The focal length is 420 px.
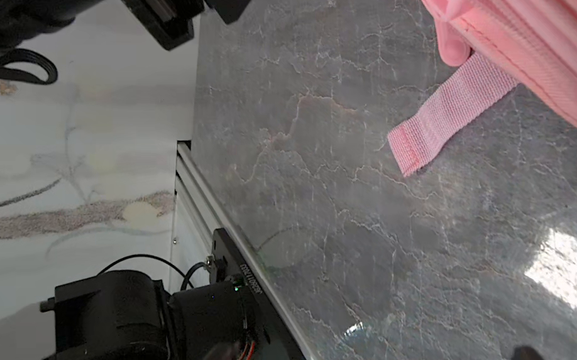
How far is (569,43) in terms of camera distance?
99 mm

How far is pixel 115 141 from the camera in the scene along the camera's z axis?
638 millimetres

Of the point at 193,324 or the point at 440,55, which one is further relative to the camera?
the point at 193,324

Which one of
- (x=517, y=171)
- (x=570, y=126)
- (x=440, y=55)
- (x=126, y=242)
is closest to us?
(x=570, y=126)

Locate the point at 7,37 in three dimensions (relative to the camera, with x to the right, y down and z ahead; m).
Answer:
(-0.106, -0.053, 0.179)

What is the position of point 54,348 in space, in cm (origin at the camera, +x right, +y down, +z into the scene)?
(-15.9, 10.7, 34.2)

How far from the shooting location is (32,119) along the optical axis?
1.951 ft

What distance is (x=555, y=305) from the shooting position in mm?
155

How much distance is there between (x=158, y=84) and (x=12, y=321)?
13.66 inches

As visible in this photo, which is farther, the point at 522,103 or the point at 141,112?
the point at 141,112

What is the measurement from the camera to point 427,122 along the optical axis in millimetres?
207

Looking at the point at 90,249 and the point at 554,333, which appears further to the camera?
the point at 90,249

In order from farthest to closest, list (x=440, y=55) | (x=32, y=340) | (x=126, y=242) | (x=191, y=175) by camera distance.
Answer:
(x=126, y=242), (x=191, y=175), (x=32, y=340), (x=440, y=55)

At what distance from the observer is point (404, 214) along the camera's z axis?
23.1cm

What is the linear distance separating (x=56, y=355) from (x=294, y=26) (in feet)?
0.90

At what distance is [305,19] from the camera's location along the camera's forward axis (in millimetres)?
311

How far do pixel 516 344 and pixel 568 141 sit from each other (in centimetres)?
8.4

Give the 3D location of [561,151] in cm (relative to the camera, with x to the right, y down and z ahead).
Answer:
(10.3, -1.0, 14.5)

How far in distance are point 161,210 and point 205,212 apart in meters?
0.17

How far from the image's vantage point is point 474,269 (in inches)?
7.47

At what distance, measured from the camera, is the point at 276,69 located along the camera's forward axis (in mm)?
359

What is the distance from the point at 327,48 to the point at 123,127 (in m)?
0.43

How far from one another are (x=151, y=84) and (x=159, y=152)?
0.318 ft
